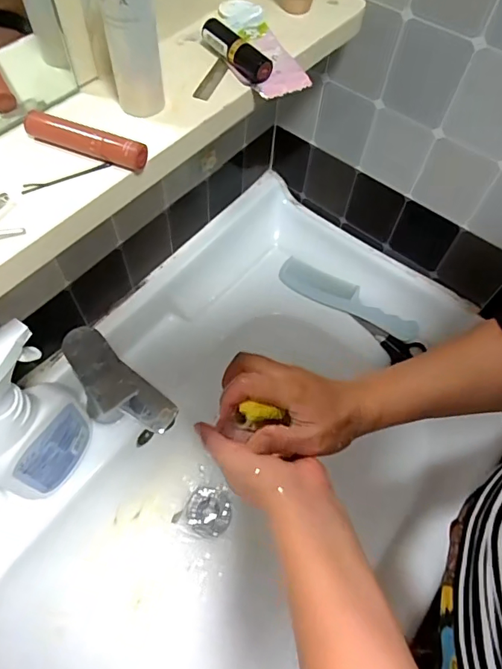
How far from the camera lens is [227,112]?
0.341m

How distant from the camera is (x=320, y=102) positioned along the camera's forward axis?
1.802ft

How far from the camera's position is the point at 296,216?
0.720 m

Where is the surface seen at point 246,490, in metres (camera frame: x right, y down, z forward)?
(-0.004, 0.120, 0.388)

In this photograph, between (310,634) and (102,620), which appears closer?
(310,634)

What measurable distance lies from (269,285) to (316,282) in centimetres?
7.3

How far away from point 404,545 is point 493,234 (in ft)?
1.191

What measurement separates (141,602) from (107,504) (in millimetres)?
126

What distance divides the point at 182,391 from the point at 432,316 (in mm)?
364

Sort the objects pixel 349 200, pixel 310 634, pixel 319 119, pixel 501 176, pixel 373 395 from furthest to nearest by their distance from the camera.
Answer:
pixel 349 200, pixel 319 119, pixel 501 176, pixel 373 395, pixel 310 634

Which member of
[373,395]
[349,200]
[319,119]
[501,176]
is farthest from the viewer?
[349,200]

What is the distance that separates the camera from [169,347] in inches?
25.69

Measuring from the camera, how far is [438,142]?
0.496 meters

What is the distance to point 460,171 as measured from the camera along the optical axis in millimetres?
504

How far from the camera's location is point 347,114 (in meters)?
0.538

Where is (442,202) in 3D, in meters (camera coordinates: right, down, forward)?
(0.229, -0.160, 0.549)

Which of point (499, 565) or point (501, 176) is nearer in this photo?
point (499, 565)

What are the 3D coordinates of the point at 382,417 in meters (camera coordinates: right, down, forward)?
(0.116, 0.070, 0.428)

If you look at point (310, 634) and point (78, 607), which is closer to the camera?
point (310, 634)

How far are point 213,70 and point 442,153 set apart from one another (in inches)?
11.18

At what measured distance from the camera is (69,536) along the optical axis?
2.097 ft

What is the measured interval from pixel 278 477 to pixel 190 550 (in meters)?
0.365

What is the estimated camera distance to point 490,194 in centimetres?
50.4
